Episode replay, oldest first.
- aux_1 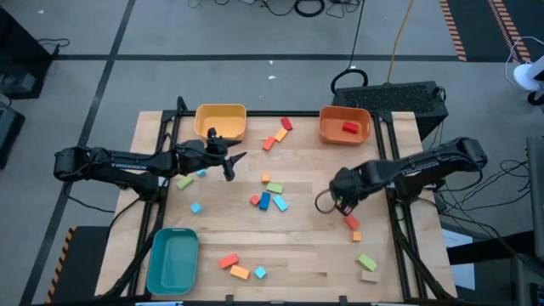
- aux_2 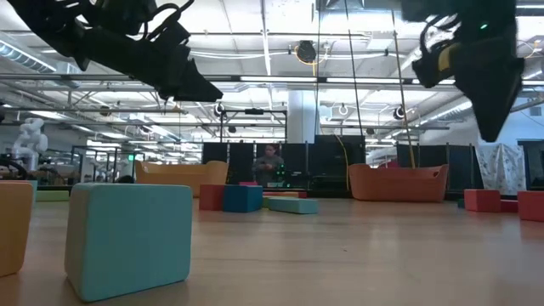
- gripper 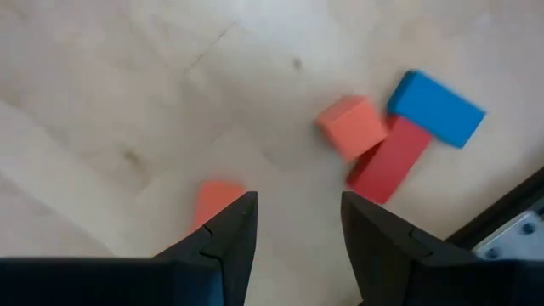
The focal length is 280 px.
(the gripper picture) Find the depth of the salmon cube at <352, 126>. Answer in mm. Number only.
165
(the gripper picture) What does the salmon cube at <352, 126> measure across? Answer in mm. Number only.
31
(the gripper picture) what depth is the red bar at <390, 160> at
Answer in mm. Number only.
189
